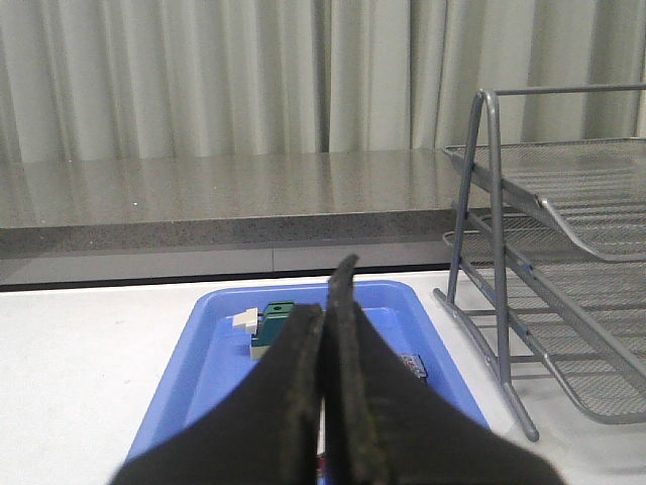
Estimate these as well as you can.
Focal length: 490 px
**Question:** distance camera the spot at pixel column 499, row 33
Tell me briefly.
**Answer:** Estimated at 125.6 centimeters.

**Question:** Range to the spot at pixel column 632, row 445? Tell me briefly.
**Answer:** About 39.2 centimeters.

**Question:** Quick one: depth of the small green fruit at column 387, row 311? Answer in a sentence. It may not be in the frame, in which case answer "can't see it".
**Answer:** can't see it

